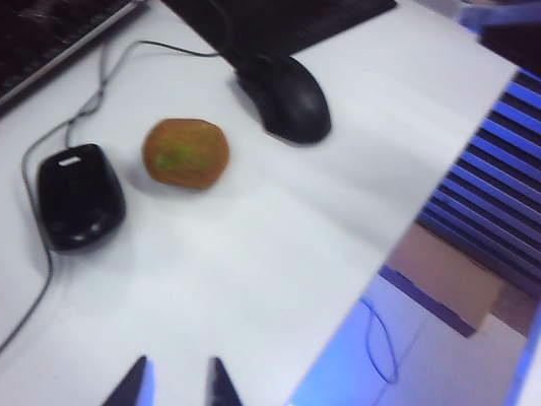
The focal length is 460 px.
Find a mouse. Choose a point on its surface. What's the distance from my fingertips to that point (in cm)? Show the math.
Where the fingertips would meet: at (179, 364), depth ≈ 9.5 cm
Mouse: at (81, 204), depth ≈ 31.5 cm
Forward = object depth − fingertip depth = 31.5 − 9.5 = 22.0 cm
Right of the fingertips ≈ -8.9 cm
Down from the fingertips ≈ -2.1 cm
Total distance = √(forward² + right² + down²) = √(22.0² + (-8.9)² + (-2.1)²) = 23.8 cm
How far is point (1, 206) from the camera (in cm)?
35.6
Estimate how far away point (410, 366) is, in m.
1.050
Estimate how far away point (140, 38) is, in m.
0.497
